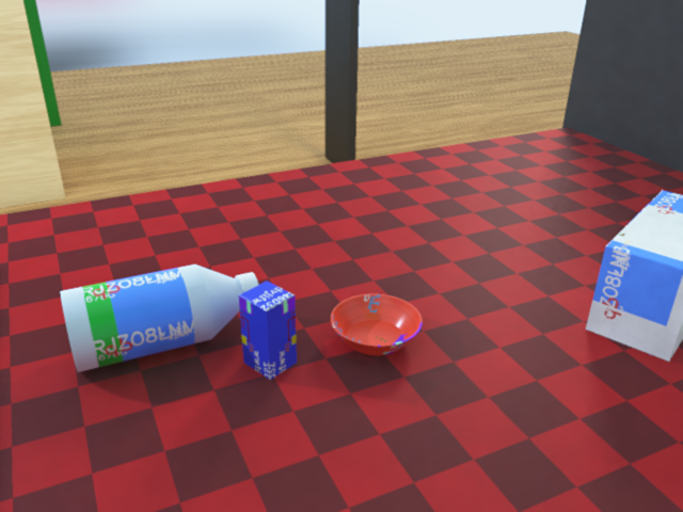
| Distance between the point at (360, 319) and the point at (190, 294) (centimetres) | 14.4 |
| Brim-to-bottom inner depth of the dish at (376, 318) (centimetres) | 1.8 |
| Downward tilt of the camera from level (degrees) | 29 |
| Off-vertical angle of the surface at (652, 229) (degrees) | 90 |
